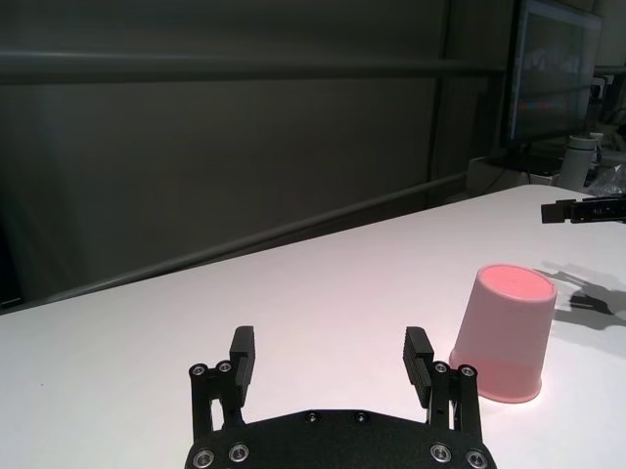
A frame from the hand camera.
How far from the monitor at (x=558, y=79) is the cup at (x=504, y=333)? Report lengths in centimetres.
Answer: approx 120.8 cm
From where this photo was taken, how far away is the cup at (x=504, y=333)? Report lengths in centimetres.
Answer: Looks like 25.1 cm.
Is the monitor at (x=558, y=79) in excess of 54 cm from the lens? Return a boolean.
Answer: true
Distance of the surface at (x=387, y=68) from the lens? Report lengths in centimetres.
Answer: It's 90.7 cm away.
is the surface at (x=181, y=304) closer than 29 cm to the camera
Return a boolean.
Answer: false
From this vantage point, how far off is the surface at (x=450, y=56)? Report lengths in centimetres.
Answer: Estimated at 139.7 cm.
